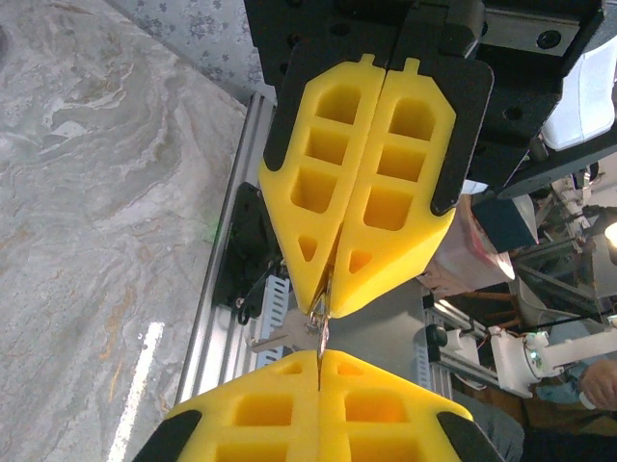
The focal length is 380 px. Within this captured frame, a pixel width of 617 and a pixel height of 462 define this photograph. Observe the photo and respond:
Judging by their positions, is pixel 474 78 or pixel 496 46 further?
pixel 496 46

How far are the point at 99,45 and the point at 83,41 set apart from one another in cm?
1.9

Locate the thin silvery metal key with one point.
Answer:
[322, 337]

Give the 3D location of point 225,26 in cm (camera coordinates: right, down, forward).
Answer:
(-14.1, -33.0, 60.2)

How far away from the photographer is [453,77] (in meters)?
0.097

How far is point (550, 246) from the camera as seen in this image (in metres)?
2.855

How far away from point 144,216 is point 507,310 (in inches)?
120.07

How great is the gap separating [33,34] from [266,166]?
1.644ft

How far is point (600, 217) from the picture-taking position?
254.2cm

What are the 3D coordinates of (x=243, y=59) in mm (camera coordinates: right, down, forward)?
(-120, -296, 646)

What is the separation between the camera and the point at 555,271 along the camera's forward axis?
108.12 inches

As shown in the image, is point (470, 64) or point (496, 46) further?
point (496, 46)

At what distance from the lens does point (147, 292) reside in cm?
41.6

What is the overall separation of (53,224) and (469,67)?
0.410 meters

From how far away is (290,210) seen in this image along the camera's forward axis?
0.098m

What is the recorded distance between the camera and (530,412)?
2.295 meters

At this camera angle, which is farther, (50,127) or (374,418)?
(50,127)

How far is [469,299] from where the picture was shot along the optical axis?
305.0cm
